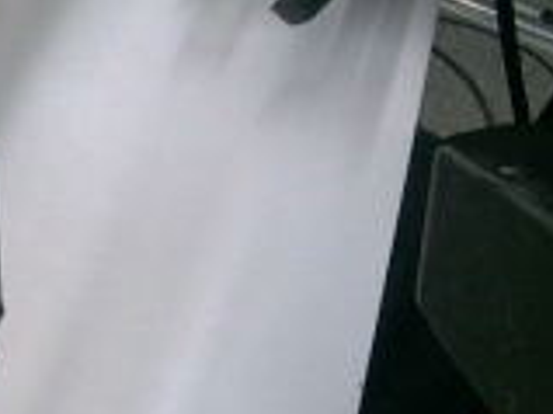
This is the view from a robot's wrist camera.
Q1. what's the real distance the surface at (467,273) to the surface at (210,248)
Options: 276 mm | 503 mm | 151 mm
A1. 276 mm

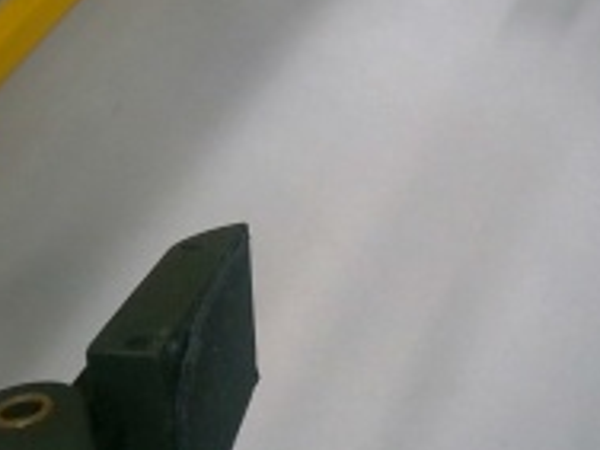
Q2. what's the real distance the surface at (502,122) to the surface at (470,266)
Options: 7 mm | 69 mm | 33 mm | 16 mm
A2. 69 mm

